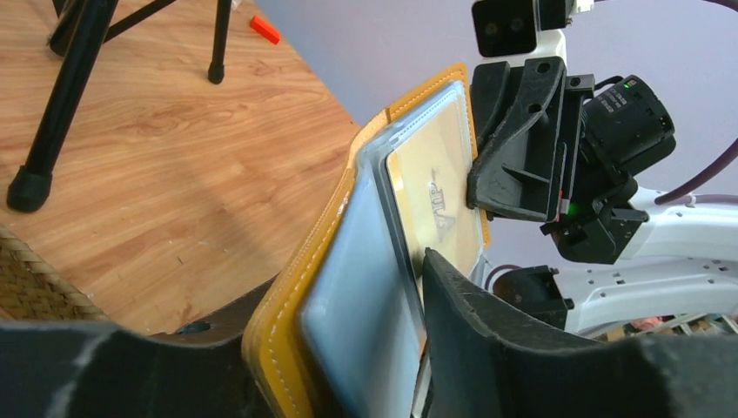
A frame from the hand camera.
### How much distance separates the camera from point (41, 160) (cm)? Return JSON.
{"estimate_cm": 22.2}

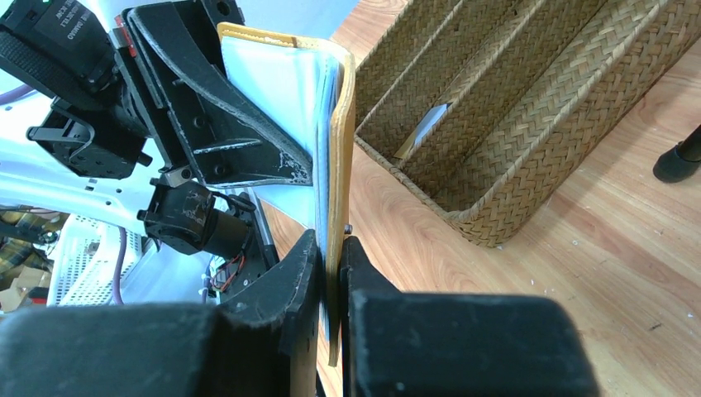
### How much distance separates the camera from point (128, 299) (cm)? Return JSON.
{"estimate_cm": 78.1}

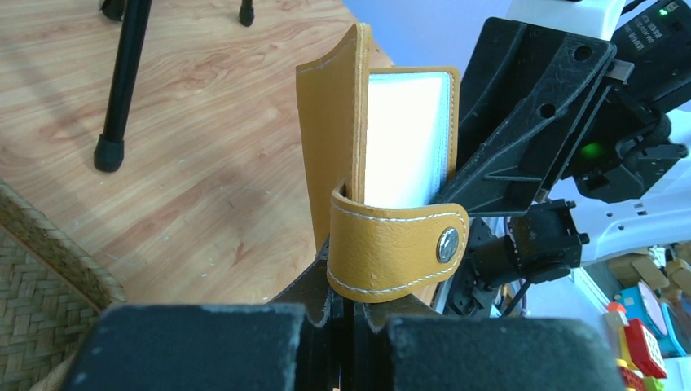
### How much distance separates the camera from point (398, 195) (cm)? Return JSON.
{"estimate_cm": 15.9}

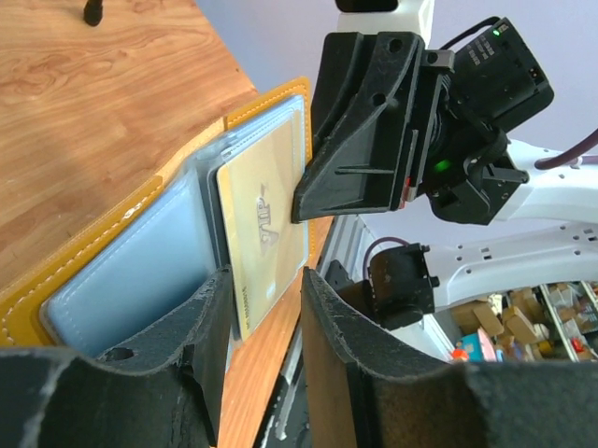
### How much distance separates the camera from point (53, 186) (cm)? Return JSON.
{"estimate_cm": 30.4}

